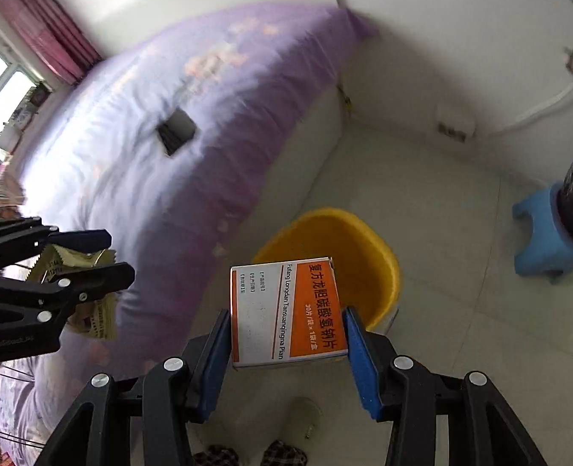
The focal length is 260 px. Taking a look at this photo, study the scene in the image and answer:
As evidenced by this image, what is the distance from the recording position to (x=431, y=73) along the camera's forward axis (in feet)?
1.982

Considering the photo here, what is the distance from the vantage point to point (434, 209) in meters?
0.765

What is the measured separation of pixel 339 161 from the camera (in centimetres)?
92.0

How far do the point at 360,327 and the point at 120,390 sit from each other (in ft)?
0.304

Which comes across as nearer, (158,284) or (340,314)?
(340,314)

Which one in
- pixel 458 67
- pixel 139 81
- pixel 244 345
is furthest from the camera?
pixel 139 81

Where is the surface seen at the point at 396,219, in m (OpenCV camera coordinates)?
(0.349, -0.046, 0.785)

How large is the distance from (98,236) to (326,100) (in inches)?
30.33

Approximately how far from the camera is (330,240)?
1.679ft

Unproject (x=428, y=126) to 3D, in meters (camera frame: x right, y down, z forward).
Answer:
(0.510, -0.392, 0.794)

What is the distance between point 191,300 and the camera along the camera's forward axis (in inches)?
17.07

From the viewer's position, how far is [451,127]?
2.341 feet

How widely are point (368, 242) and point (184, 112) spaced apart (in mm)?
456

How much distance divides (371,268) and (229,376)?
55.8 centimetres

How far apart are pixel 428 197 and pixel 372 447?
2.653 feet

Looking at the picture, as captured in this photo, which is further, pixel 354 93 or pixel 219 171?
pixel 354 93

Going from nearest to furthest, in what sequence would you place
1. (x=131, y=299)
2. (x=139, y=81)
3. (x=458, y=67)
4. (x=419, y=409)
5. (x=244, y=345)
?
(x=419, y=409) < (x=244, y=345) < (x=131, y=299) < (x=458, y=67) < (x=139, y=81)

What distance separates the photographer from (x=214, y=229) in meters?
0.446

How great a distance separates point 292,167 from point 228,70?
12.77 inches

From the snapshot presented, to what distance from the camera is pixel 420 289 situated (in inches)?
26.87

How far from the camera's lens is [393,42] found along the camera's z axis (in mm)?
579

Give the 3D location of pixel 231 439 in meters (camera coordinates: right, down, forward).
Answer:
(-0.171, 0.627, 0.606)

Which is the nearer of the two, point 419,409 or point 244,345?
point 419,409
